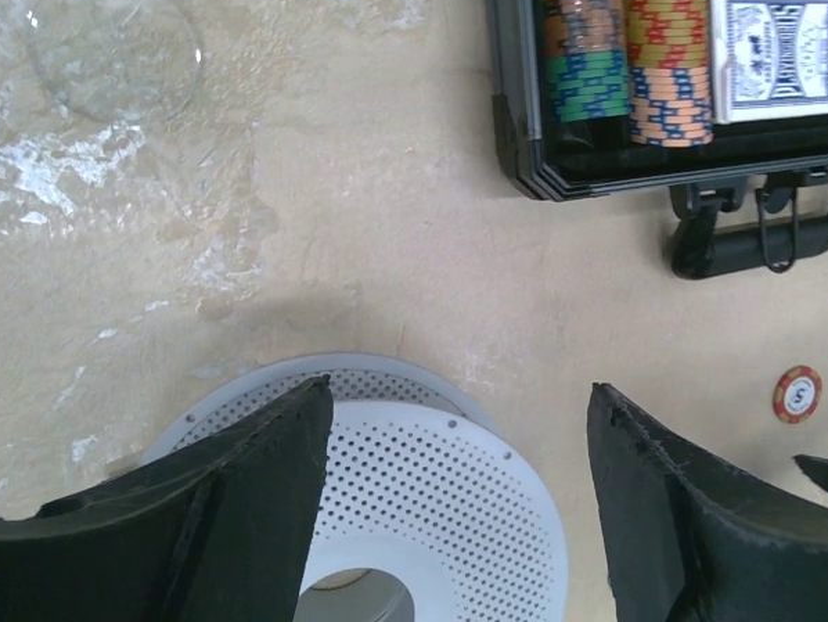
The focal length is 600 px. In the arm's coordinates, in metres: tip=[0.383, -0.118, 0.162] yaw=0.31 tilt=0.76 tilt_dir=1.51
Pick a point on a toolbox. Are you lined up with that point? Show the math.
Toolbox: at (567, 161)
Spot straight below the gripper: (372, 302)
Gap right in the picture ≈ 0.081 m
Gap up in the picture ≈ 0.066 m
Picture right, in the arm's axes = (cos(yaw), sin(yaw)) = (cos(0.31), sin(0.31)) = (0.952, 0.305)
Picture up, in the arm's axes = (-sin(yaw), cos(yaw)) = (-0.305, 0.952)
Move = gap right * picture right + gap up * picture up = 0.081 * (0.952, 0.305) + 0.066 * (-0.305, 0.952) = (0.057, 0.088) m
Target = tip + move = (0.383, -0.118) + (0.057, 0.088) = (0.440, -0.030) m
Distance to move = sqrt(0.057^2 + 0.088^2) = 0.105 m
Lined up (within 0.02 m)? 0.105 >= 0.02, so no
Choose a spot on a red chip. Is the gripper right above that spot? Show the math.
Red chip: at (799, 387)
Spot straight below the gripper: (372, 302)
Gap right in the picture ≈ 0.280 m
Gap up in the picture ≈ -0.071 m
Picture right, in the arm's axes = (cos(yaw), sin(yaw)) = (cos(0.31), sin(0.31)) = (0.952, 0.305)
Picture up, in the arm's axes = (-sin(yaw), cos(yaw)) = (-0.305, 0.952)
Move = gap right * picture right + gap up * picture up = 0.280 * (0.952, 0.305) + (-0.071) * (-0.305, 0.952) = (0.288, 0.018) m
Target = tip + move = (0.383, -0.118) + (0.288, 0.018) = (0.671, -0.100) m
Distance to move = sqrt(0.288^2 + 0.018^2) = 0.289 m
Lined up (within 0.02 m)? 0.289 >= 0.02, so no
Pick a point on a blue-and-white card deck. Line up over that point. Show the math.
Blue-and-white card deck: at (778, 25)
Spot straight below the gripper: (372, 302)
Gap right in the picture ≈ 0.205 m
Gap up in the picture ≈ 0.140 m
Picture right, in the arm's axes = (cos(yaw), sin(yaw)) = (cos(0.31), sin(0.31)) = (0.952, 0.305)
Picture up, in the arm's axes = (-sin(yaw), cos(yaw)) = (-0.305, 0.952)
Move = gap right * picture right + gap up * picture up = 0.205 * (0.952, 0.305) + 0.140 * (-0.305, 0.952) = (0.152, 0.196) m
Target = tip + move = (0.383, -0.118) + (0.152, 0.196) = (0.535, 0.078) m
Distance to move = sqrt(0.152^2 + 0.196^2) = 0.248 m
Lined up before the move (within 0.02 m)? 0.248 >= 0.02, so no
